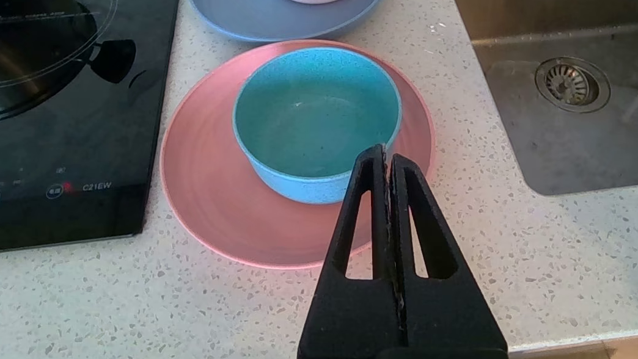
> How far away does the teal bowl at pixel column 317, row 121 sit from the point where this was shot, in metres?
about 0.307 metres
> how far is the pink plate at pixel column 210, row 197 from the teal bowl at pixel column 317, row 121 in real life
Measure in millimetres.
about 98 millimetres
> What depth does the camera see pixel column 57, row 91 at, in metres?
about 0.364 metres
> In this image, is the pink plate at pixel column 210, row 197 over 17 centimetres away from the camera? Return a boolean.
true
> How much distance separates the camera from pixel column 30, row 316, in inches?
about 10.9 inches
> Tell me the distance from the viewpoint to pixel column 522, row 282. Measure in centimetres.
about 25.2 centimetres
